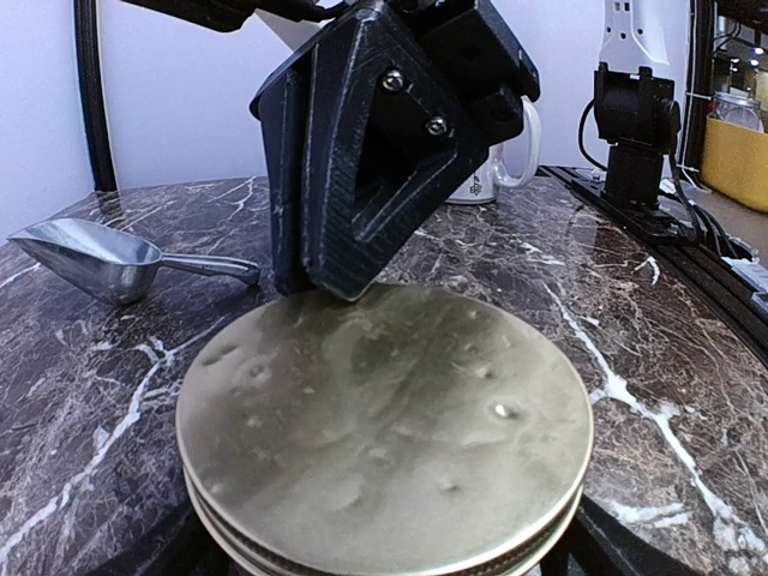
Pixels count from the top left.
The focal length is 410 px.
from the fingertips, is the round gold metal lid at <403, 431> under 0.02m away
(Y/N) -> N.
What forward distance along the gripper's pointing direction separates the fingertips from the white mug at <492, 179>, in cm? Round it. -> 33
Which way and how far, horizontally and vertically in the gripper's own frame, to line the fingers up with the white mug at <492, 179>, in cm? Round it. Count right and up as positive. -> (11, 3)
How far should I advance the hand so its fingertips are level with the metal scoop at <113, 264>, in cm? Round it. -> 13
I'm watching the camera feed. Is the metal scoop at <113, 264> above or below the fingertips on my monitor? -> Above.
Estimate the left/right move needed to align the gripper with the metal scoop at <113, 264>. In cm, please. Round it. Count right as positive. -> -15
